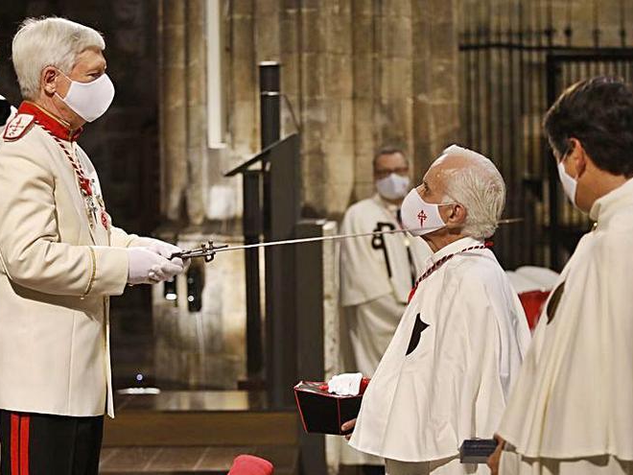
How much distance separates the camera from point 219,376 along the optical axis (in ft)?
66.4

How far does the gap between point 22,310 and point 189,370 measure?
512 inches

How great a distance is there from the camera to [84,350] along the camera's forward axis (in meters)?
7.55

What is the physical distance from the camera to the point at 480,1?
27.9 m

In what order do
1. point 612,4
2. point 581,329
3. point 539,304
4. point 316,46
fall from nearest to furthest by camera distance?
1. point 581,329
2. point 539,304
3. point 316,46
4. point 612,4

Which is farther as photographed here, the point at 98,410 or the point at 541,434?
the point at 98,410

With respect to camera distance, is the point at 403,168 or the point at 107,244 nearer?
the point at 107,244

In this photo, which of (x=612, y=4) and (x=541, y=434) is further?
(x=612, y=4)

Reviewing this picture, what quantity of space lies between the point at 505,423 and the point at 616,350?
1.21 feet

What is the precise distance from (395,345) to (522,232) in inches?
761

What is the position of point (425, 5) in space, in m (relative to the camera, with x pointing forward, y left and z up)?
(21.73, -0.80, 1.71)

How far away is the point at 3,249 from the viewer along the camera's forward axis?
7.32 metres

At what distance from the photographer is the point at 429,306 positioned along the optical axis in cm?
780

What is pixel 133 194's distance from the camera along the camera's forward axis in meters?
30.3

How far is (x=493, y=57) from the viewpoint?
29.3 meters

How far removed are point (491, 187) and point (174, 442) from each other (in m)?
6.95

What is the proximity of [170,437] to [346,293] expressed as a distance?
6.89 ft

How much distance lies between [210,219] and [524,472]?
14862 mm

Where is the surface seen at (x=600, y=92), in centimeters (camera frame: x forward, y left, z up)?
(575, -55, 28)

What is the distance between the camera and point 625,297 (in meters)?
5.57

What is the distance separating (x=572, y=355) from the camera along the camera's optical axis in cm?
564

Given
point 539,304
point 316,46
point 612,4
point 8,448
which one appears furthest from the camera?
point 612,4

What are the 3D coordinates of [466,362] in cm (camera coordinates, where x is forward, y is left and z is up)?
(759, -39, -32)
